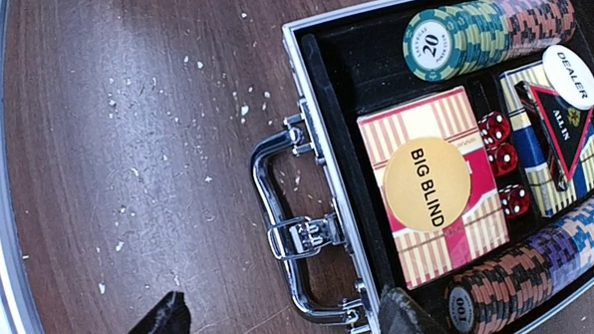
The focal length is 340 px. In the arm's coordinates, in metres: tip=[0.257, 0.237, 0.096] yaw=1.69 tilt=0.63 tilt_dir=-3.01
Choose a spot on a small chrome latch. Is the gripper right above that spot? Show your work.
Small chrome latch: at (298, 237)
Where the gripper would land: (287, 264)
Gap right in the picture ≈ 0.006 m
Gap up in the picture ≈ 0.016 m
Picture right, in the arm's axes = (cos(yaw), sin(yaw)) = (cos(1.69), sin(1.69)) = (-0.119, 0.993)
Picture up, in the arm's axes = (-sin(yaw), cos(yaw)) = (-0.993, -0.119)
Move = gap right × picture right + gap up × picture up = 0.006 × (-0.119, 0.993) + 0.016 × (-0.993, -0.119) = (-0.017, 0.004) m
Goal = tip + move = (0.257, 0.237) + (-0.017, 0.004) = (0.240, 0.241) m
Distance to move = √((-0.017)² + 0.004²) = 0.017 m
Lined up (within 0.02 m)? 0.017 < 0.02, so yes
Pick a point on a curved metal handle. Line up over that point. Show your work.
Curved metal handle: at (345, 314)
Where the gripper would land: (287, 264)
Gap right in the picture ≈ 0.028 m
Gap up in the picture ≈ -0.024 m
Picture right, in the arm's axes = (cos(yaw), sin(yaw)) = (cos(1.69), sin(1.69)) = (-0.119, 0.993)
Picture up, in the arm's axes = (-sin(yaw), cos(yaw)) = (-0.993, -0.119)
Move = gap right × picture right + gap up × picture up = 0.028 × (-0.119, 0.993) + (-0.024) × (-0.993, -0.119) = (0.020, 0.031) m
Goal = tip + move = (0.257, 0.237) + (0.020, 0.031) = (0.277, 0.268) m
Distance to move = √(0.020² + 0.031²) = 0.037 m
Lined up before the move (within 0.02 m)? 0.037 ≥ 0.02, so no
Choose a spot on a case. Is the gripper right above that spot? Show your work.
Case: at (351, 75)
Where the gripper would land: (287, 264)
Gap right in the picture ≈ 0.039 m
Gap up in the picture ≈ 0.103 m
Picture right, in the arm's axes = (cos(yaw), sin(yaw)) = (cos(1.69), sin(1.69)) = (-0.119, 0.993)
Picture up, in the arm's axes = (-sin(yaw), cos(yaw)) = (-0.993, -0.119)
Move = gap right × picture right + gap up × picture up = 0.039 × (-0.119, 0.993) + 0.103 × (-0.993, -0.119) = (-0.107, 0.026) m
Goal = tip + move = (0.257, 0.237) + (-0.107, 0.026) = (0.150, 0.263) m
Distance to move = √((-0.107)² + 0.026²) = 0.110 m
Lined up (within 0.02 m)? 0.110 ≥ 0.02, so no
